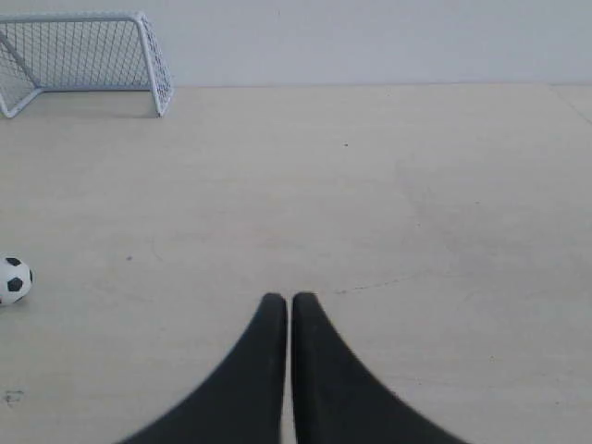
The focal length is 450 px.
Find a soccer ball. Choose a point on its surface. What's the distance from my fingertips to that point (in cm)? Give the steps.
Where the fingertips would meet: at (292, 323), depth ≈ 12.0 cm
Soccer ball: at (15, 272), depth ≈ 32.6 cm
Ahead = object depth - fingertip depth = 32.6 - 12.0 = 20.6 cm
Right of the fingertips ≈ -19.8 cm
Down from the fingertips ≈ 1.8 cm
Straight-line distance = √(ahead² + right² + down²) = √(20.6² + (-19.8)² + 1.8²) = 28.6 cm
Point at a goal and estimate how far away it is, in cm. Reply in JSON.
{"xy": [95, 51], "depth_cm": 60.6}
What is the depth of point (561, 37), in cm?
61.0
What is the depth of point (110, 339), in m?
0.314
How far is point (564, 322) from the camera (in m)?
0.319
